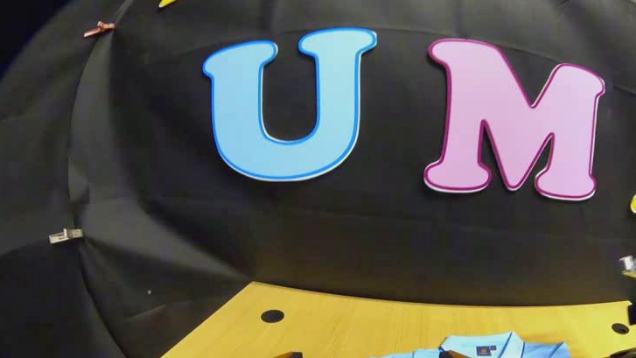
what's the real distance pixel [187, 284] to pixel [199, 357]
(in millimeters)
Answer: approximately 307 mm
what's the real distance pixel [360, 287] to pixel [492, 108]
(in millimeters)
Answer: approximately 500 mm
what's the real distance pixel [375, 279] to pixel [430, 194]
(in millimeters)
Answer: approximately 254 mm
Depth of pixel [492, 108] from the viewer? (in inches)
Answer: approximately 15.3 in
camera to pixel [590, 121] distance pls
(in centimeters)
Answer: approximately 32.8 cm
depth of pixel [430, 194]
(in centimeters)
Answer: approximately 45.4 cm
